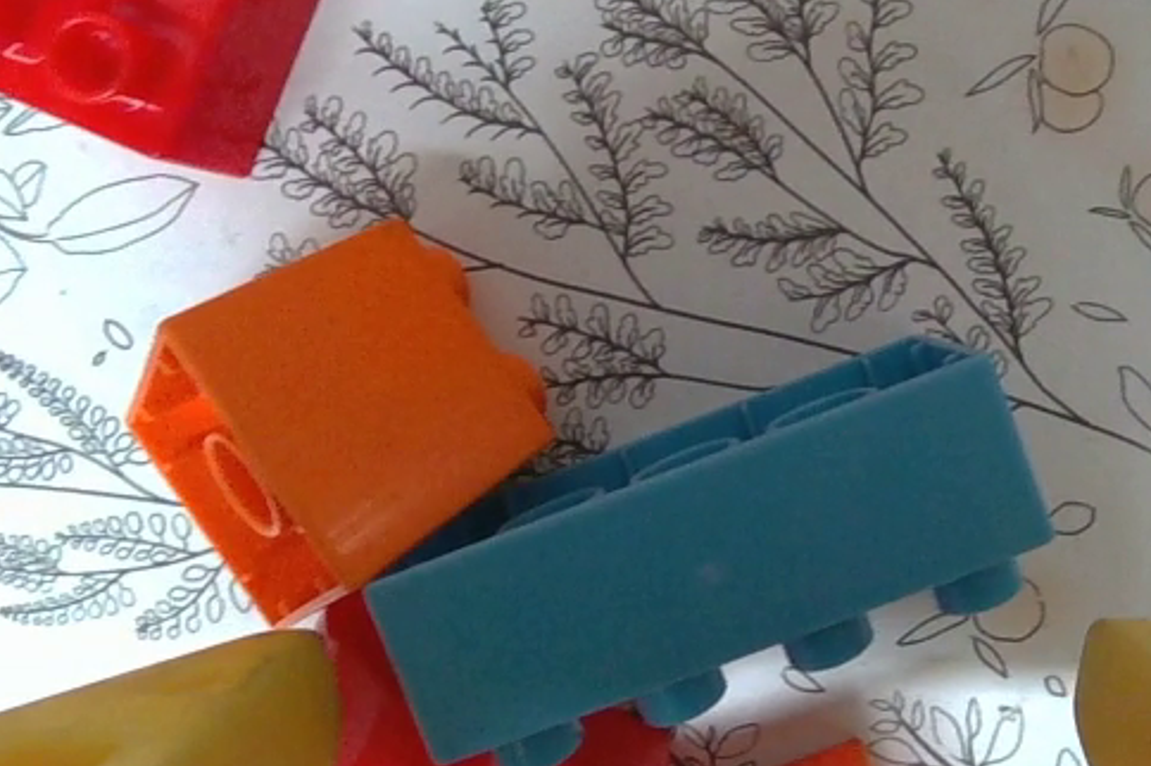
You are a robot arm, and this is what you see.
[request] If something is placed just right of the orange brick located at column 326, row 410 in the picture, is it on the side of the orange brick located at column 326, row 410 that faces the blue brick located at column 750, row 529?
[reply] yes
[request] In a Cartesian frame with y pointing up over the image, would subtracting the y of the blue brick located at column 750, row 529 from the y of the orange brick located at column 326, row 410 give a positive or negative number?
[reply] positive
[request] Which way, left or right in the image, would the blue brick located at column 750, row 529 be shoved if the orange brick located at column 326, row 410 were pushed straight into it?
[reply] right
